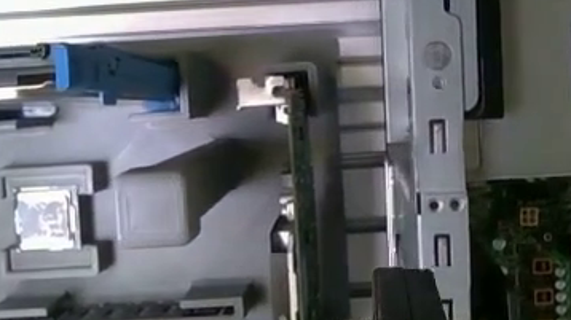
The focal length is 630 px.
Does a 2 centimeters opening suffice to grasp the small square silver-topped chip across its width?
no
The small square silver-topped chip is how far from the camera in cm? Use a full sentence.
By my estimate, the small square silver-topped chip is 36 centimeters from the camera.
